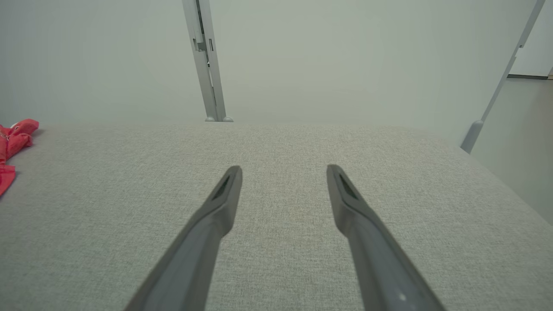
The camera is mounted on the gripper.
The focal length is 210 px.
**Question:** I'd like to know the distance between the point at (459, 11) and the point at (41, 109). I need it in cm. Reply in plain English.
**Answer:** roughly 154.3 centimeters

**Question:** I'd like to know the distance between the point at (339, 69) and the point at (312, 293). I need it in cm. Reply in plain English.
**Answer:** roughly 68.5 centimeters

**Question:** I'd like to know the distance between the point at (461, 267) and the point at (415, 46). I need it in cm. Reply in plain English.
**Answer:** roughly 69.8 centimeters

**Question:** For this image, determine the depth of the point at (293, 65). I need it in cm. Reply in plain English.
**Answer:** Its depth is about 69.9 centimeters.

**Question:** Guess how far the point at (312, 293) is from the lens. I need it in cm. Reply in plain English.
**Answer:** Roughly 17.6 centimeters.

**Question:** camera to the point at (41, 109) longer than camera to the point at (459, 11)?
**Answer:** yes

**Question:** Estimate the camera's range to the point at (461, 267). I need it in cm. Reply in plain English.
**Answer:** It's about 19.1 centimeters away.

